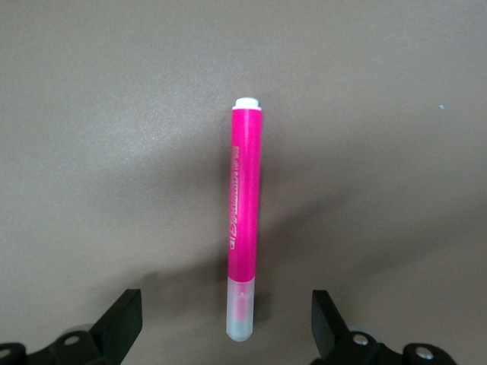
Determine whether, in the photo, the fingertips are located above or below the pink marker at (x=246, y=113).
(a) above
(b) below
b
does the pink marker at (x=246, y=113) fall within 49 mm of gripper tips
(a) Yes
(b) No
b
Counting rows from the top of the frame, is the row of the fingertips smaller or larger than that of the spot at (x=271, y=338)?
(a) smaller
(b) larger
a
